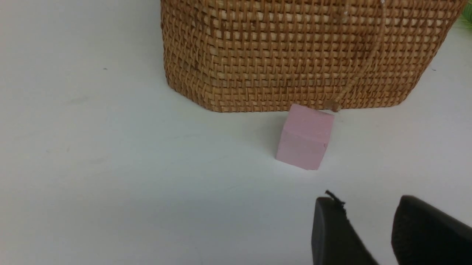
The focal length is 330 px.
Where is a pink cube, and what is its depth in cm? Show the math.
Position in the image: (308, 122)
Edge pixels: (296, 166), (313, 109)
Span in the image = √((313 − 296)² + (166 − 109)²) = 59 px
True span ≈ 4.6 cm
Depth = focal length × true span / span in the image = 330 × 4.6 / 59 = 25.7 cm
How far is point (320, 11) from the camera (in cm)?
24.3
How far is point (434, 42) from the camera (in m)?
0.282
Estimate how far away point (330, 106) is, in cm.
31.3
